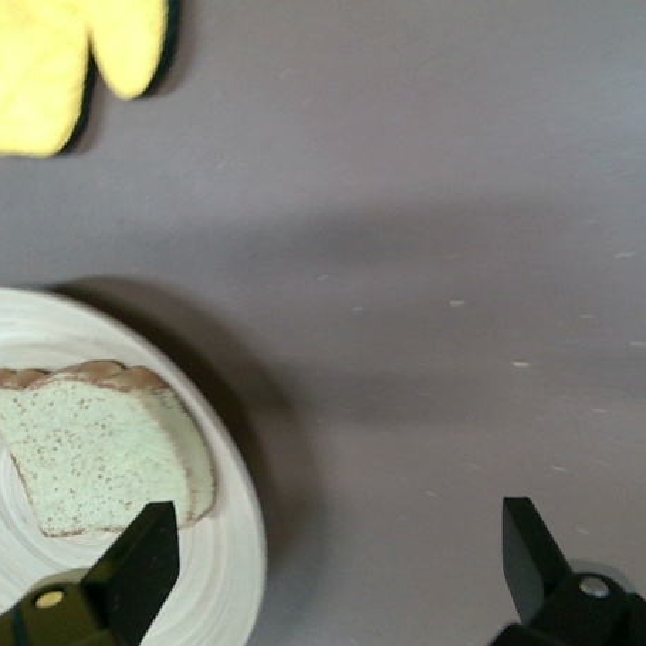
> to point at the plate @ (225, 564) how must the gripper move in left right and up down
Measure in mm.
81 to the left, 116 down
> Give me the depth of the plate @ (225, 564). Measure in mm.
335
